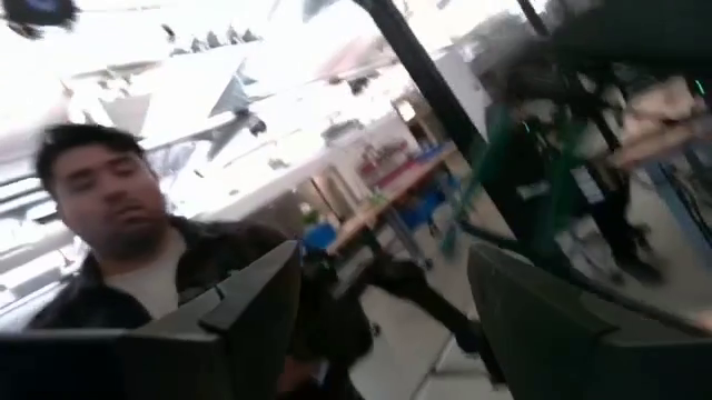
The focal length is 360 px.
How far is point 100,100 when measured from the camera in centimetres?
275.5

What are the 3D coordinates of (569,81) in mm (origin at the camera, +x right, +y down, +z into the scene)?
(98, -53, 163)

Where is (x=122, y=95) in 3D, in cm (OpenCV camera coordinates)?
(-182.7, -81.3, 283.0)

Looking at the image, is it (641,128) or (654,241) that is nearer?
(641,128)

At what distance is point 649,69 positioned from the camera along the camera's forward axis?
0.479ft

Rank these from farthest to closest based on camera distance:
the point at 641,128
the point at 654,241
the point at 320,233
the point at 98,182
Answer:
1. the point at 320,233
2. the point at 654,241
3. the point at 641,128
4. the point at 98,182

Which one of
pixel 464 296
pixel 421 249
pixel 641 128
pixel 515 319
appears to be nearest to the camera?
pixel 515 319

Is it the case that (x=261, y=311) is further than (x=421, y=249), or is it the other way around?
(x=421, y=249)

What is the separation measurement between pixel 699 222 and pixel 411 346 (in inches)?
83.74

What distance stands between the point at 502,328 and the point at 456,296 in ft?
11.399

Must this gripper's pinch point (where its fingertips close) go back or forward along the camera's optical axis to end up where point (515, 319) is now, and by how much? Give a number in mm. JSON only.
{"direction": "back", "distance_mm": 28}

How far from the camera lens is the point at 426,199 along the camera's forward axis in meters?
4.845

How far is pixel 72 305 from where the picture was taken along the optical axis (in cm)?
63.8

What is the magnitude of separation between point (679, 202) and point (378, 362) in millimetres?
2424

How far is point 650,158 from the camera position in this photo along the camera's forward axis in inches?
57.29

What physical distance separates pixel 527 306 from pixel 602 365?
0.065ft

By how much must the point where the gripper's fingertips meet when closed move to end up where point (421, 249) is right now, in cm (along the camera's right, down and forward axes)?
(80.9, 61.6, 434.5)

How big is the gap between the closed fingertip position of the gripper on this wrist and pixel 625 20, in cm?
13.4

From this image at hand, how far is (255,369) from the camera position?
71 millimetres

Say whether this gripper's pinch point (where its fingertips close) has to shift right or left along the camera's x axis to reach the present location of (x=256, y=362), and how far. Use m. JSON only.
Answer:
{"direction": "left", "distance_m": 0.030}

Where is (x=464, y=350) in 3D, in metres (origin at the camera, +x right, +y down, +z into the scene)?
(0.248, 0.345, 0.812)

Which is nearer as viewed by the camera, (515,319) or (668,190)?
(515,319)

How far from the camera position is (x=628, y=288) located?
2001 mm

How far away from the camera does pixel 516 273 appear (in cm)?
8.3

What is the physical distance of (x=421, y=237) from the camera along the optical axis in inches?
183.68

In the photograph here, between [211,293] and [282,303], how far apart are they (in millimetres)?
19

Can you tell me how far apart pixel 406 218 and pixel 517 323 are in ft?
15.254
